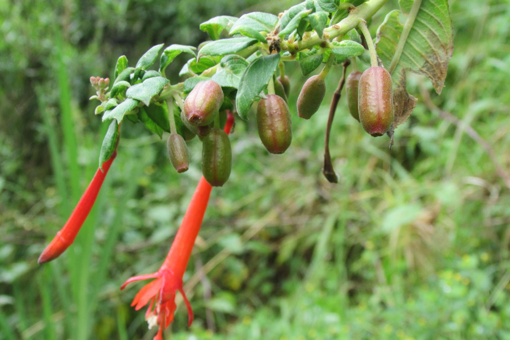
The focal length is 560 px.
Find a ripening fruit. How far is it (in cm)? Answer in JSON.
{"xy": [375, 101], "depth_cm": 15.5}
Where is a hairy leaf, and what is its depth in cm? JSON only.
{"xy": [255, 81], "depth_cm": 15.7}
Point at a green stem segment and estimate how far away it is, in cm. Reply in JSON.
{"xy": [369, 42], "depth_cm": 16.0}
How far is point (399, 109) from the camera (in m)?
0.196
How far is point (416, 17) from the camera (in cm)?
19.1
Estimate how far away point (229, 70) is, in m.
0.170
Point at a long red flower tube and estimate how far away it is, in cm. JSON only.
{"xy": [77, 216], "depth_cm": 19.4}
